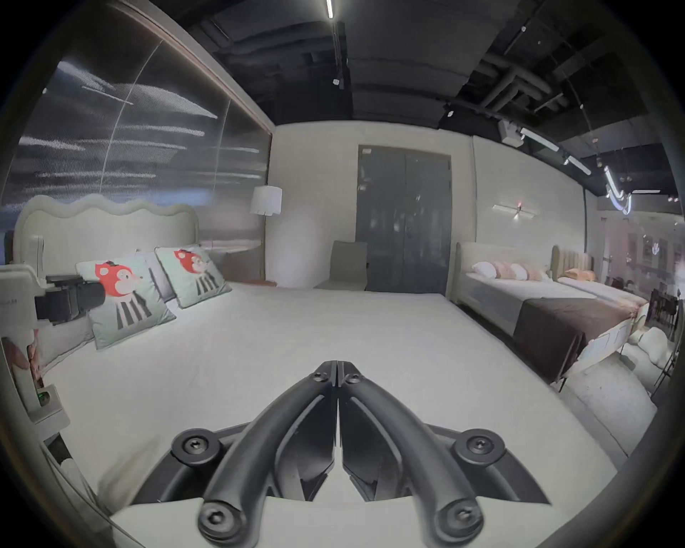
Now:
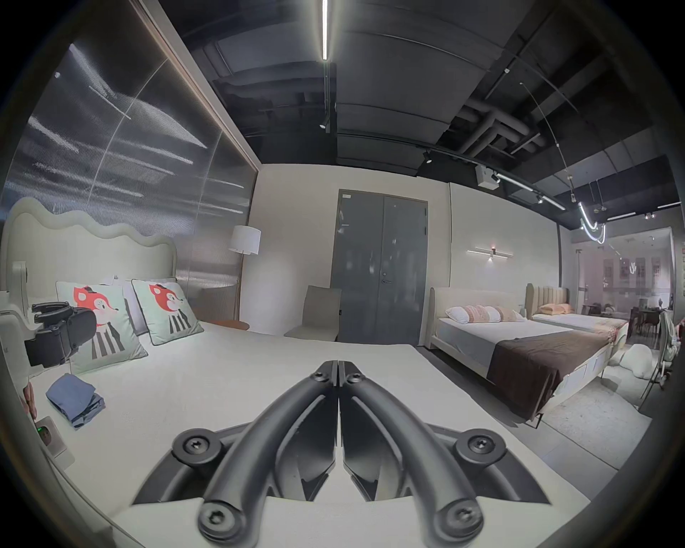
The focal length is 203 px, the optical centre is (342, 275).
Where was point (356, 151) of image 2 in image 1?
[373, 105]
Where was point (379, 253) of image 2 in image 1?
[403, 207]
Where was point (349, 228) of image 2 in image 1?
[372, 184]
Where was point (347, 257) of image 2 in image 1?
[371, 212]
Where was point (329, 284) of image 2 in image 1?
[354, 238]
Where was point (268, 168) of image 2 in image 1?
[282, 130]
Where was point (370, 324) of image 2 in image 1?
[396, 279]
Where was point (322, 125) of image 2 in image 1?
[335, 81]
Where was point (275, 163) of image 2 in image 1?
[289, 123]
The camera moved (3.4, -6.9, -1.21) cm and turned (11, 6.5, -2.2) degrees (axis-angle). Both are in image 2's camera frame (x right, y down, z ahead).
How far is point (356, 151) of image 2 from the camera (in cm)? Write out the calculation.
Same point in image 1: (373, 105)
Lens distortion: too large to triangulate
Depth by eye ≈ 260.3 cm
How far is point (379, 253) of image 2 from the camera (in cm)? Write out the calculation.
Same point in image 1: (403, 207)
Lens distortion: small
Corrected for the turn = (403, 207) rotated by (-11, -6.5, 2.2) degrees = (378, 251)
Parallax in y = 251 - 253 = -2 px, too small to triangulate
Depth by eye ≈ 297.1 cm
